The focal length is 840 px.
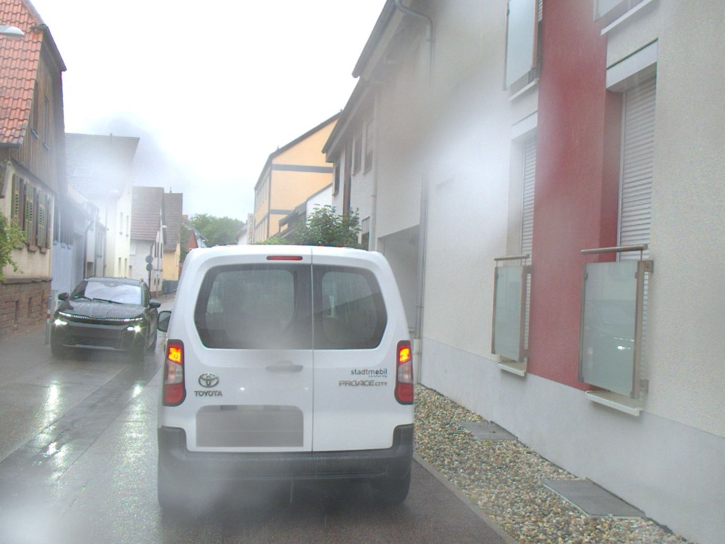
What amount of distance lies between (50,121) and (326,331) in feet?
71.4

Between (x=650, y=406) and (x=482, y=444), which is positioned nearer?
(x=650, y=406)

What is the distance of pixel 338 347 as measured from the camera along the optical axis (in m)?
5.52

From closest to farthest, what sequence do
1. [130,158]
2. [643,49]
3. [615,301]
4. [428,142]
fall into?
[643,49] → [615,301] → [428,142] → [130,158]

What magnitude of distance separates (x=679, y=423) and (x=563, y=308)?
2285mm

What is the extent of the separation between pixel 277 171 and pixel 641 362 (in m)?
48.7

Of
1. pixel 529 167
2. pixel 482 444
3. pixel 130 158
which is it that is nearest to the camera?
pixel 482 444

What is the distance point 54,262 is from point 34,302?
707 cm

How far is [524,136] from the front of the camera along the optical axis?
370 inches

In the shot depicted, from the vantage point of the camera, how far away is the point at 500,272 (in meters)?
9.44

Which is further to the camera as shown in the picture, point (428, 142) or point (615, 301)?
point (428, 142)

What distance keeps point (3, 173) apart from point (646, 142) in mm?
14467

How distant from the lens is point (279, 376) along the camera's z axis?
5402 mm

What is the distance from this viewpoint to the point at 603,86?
23.3 ft

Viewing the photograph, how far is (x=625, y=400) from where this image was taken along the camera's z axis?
6.43m

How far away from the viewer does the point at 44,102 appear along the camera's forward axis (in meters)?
23.3

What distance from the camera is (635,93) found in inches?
271

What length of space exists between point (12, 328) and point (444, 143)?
12.2 m

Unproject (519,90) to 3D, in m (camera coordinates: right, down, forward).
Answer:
(1.76, -1.94, 9.51)

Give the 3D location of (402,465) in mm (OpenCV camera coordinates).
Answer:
(260, 1212, 5520)

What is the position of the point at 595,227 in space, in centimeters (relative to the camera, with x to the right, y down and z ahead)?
(198, -36, 716)

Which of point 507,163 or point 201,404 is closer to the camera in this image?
point 201,404

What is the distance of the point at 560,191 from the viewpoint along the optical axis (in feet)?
26.3
